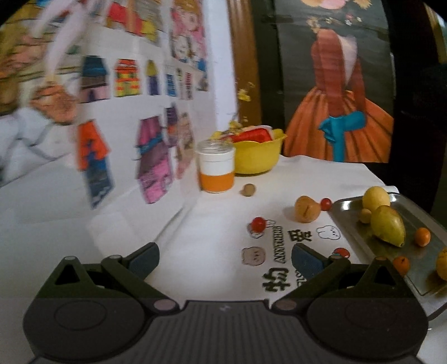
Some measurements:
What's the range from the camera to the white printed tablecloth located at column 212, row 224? Around 0.354 meters.
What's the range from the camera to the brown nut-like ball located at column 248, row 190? Around 0.435 meters.
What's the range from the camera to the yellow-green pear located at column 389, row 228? Around 0.234 meters.
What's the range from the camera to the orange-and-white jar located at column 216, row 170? Around 0.438 meters.
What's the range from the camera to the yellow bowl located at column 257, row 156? Around 0.493 meters.
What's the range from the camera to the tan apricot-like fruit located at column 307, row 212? Around 0.313 meters.
